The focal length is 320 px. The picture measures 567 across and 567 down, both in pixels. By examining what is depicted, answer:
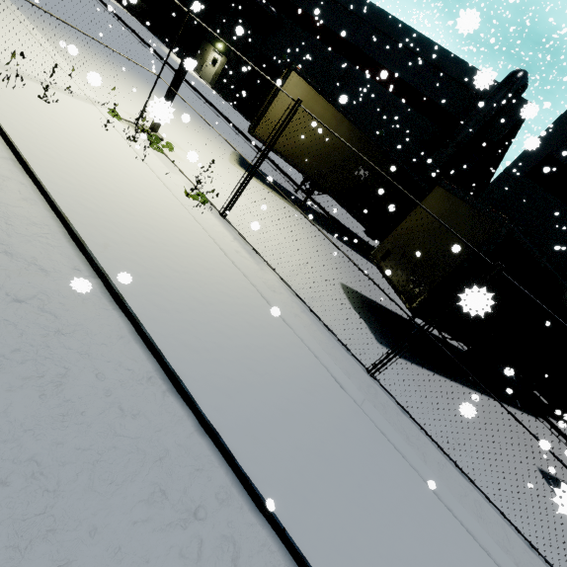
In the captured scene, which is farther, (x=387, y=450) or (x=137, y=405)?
(x=387, y=450)

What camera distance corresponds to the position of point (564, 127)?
1690 cm

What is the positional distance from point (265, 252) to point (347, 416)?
432 centimetres

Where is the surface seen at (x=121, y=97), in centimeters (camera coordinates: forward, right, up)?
(1008, -523, 602)

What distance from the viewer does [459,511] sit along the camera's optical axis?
467cm

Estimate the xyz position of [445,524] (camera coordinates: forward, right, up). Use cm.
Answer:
(431, 218, -323)

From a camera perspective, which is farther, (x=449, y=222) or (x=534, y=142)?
(x=449, y=222)

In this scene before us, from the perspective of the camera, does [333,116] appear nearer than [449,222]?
No

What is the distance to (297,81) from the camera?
11263mm

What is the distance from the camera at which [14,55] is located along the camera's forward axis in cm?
516

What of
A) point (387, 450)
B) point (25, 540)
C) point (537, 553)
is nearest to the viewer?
point (25, 540)

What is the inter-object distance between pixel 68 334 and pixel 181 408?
1.32 m

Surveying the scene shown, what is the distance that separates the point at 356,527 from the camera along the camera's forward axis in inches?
132

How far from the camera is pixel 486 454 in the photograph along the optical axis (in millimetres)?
7490

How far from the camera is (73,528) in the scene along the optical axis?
2126mm

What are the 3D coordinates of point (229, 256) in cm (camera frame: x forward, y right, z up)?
(599, -103, 52)

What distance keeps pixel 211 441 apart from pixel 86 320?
181cm

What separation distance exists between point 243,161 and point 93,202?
1077 centimetres

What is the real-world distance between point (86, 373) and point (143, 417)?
663 millimetres

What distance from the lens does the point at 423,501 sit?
438 centimetres

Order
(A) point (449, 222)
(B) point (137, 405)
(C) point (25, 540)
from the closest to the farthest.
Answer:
(C) point (25, 540)
(B) point (137, 405)
(A) point (449, 222)

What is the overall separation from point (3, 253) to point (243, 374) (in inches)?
115

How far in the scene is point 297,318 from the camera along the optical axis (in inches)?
248
